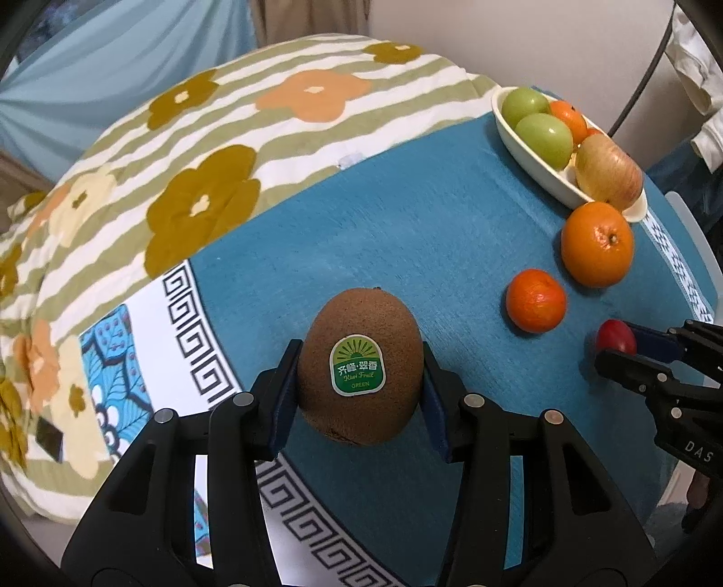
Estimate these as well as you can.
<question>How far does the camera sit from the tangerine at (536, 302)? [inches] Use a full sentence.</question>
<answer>The camera sees the tangerine at (536, 302) at a depth of 4.8 inches.</answer>
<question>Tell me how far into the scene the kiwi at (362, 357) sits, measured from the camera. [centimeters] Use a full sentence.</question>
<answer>Looking through the camera, the kiwi at (362, 357) is about 8.7 centimeters away.</answer>
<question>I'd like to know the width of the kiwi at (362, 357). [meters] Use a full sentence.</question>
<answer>The true width of the kiwi at (362, 357) is 0.044 meters.</answer>
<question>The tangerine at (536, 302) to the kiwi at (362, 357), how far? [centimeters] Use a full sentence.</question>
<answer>From the tangerine at (536, 302) to the kiwi at (362, 357) it is 9.8 centimeters.</answer>
